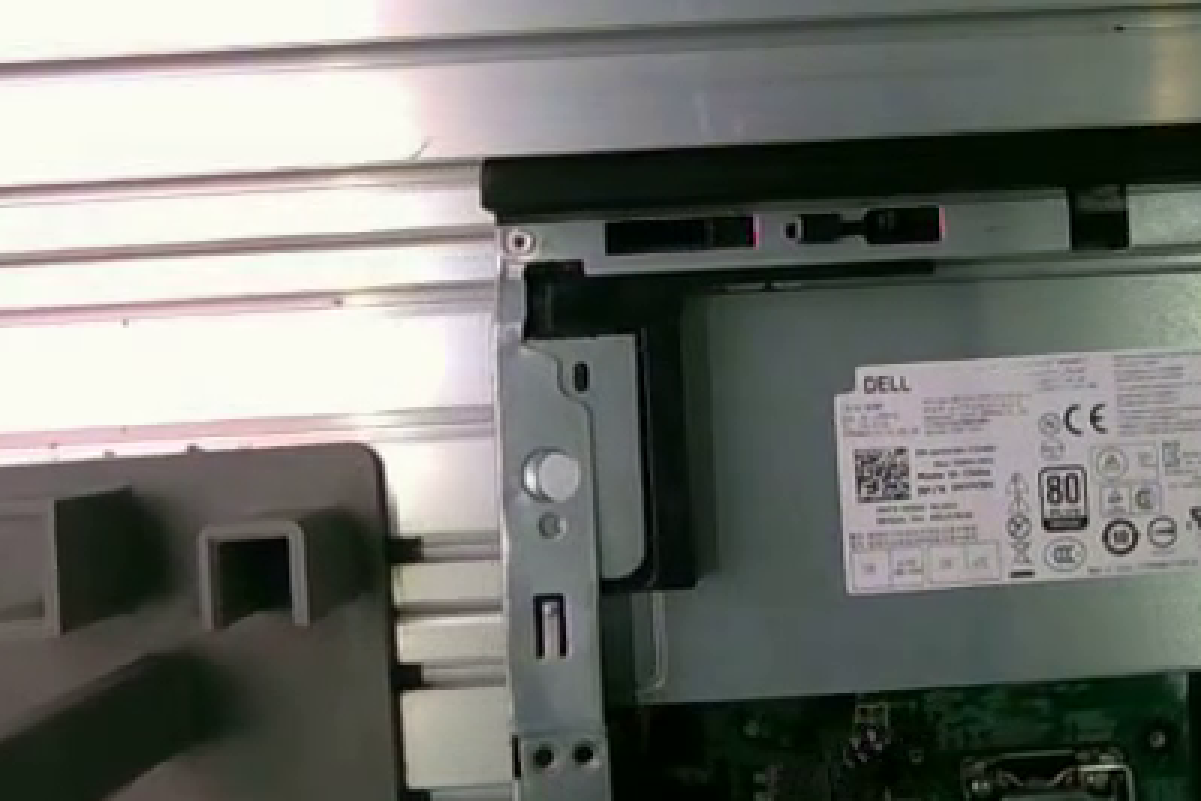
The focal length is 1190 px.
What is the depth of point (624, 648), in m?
0.218
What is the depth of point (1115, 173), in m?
0.215
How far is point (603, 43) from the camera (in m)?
0.384
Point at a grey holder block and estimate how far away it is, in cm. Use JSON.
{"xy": [293, 567], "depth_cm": 33.4}
